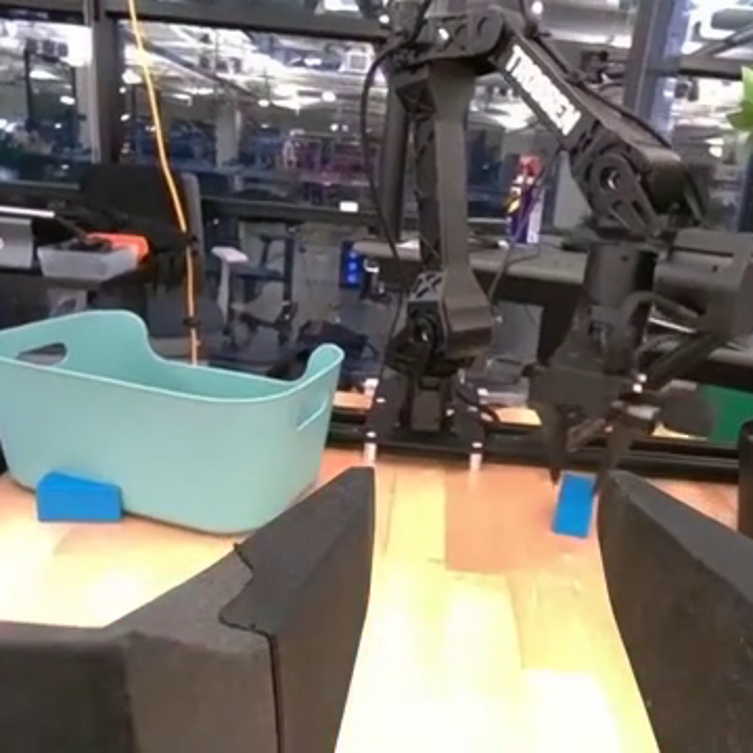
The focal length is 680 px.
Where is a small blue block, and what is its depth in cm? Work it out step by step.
Pixel: (74, 500)
Endpoints: (36, 496), (120, 496)
Size in the image = 120 - 36 = 84 px
True size ≈ 6.3 cm
Distance from the camera = focal length * true size / size in the image = 680 * 6.3 / 84 = 51.0 cm
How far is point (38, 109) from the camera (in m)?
3.185
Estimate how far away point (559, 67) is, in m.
0.580
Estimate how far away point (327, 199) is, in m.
3.370
